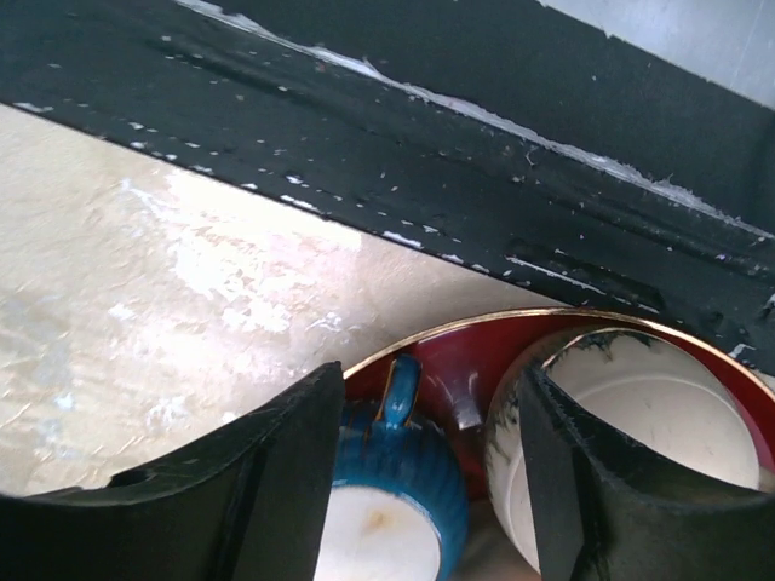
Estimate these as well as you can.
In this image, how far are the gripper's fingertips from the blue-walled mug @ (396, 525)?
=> 2.9 inches.
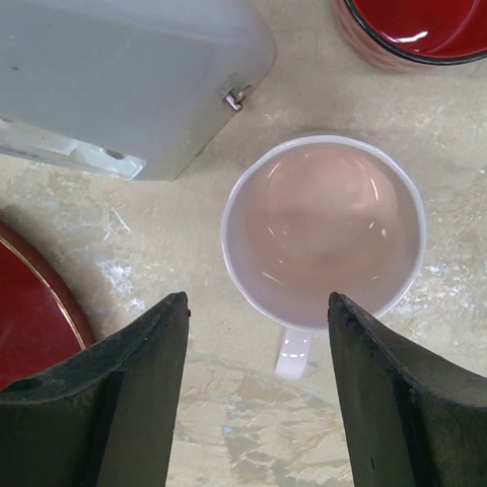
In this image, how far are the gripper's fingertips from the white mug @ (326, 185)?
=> 5.6 inches.
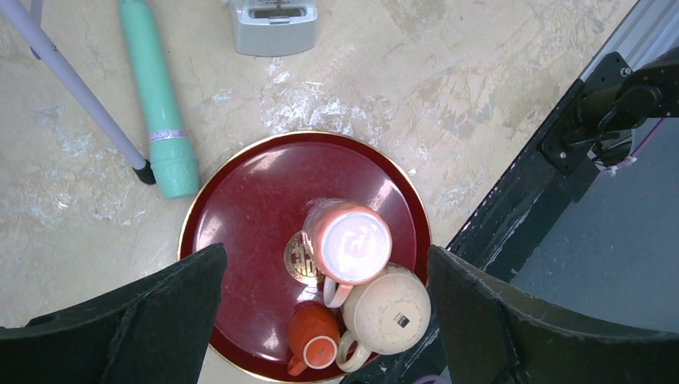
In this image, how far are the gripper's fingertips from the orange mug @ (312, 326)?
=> 10.8 inches.
